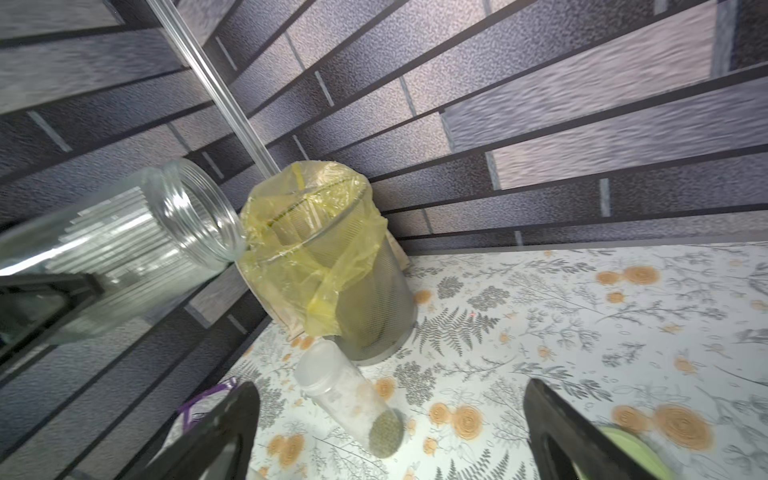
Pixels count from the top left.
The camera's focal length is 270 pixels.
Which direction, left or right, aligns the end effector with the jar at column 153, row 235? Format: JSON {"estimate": "left"}
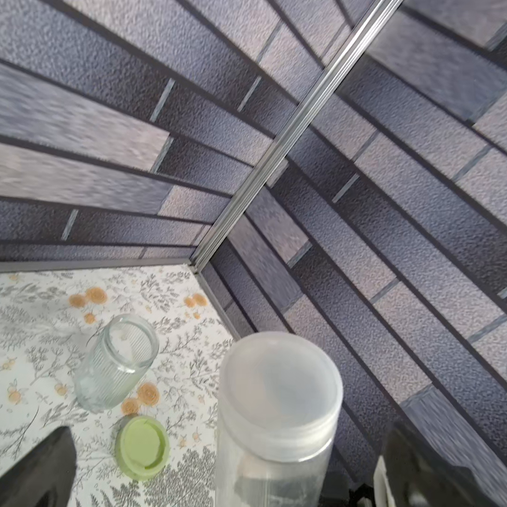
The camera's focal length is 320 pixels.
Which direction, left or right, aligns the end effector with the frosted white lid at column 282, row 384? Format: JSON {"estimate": "right"}
